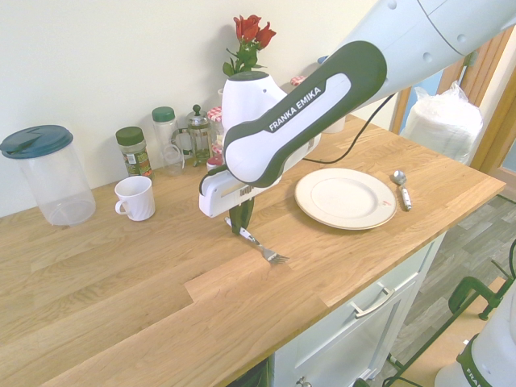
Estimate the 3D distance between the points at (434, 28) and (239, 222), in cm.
49.3
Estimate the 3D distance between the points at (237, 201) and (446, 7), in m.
0.448
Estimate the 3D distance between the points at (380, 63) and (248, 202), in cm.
41.3
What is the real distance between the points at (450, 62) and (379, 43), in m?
0.082
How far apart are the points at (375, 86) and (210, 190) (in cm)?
33.5
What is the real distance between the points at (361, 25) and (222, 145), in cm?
31.4
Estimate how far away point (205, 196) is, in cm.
58.6
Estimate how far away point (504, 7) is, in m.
0.278
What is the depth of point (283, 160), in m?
0.421
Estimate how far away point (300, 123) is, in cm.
38.3
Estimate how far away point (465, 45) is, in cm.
31.1
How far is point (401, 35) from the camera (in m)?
0.319
